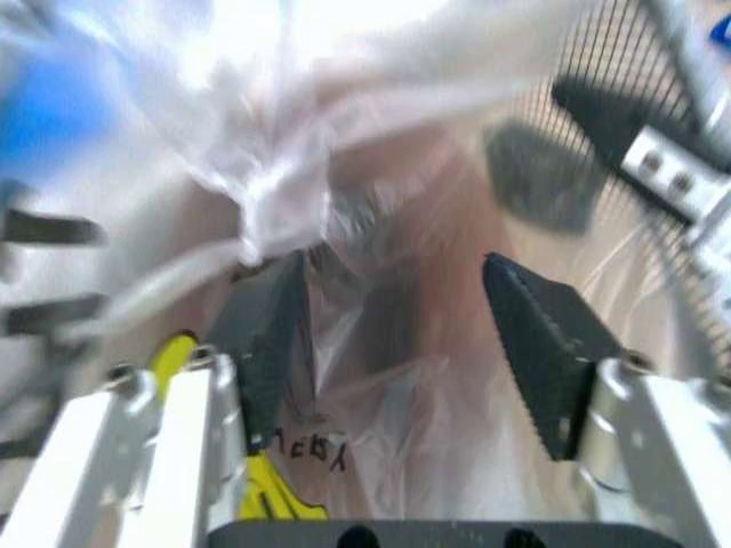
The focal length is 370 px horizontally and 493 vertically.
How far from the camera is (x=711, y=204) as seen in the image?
12.3 centimetres

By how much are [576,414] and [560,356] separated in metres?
0.01

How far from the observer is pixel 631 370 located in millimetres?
74

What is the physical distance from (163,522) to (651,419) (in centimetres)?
8.3

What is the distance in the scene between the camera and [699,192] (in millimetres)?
125

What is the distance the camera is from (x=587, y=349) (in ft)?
0.27

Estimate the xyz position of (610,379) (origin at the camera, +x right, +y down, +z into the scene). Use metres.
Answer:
(0.050, 0.016, 0.075)

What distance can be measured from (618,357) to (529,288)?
2.8 centimetres

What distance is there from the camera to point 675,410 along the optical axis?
0.216 feet

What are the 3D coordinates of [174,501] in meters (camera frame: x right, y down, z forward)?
(-0.030, 0.026, 0.058)

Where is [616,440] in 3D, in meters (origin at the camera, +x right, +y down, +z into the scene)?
(0.050, 0.025, 0.074)

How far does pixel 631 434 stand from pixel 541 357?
24 millimetres

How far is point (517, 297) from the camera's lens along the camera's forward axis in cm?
10.5

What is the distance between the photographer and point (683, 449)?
0.198 ft

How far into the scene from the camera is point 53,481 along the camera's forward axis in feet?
0.20

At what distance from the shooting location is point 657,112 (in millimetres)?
132
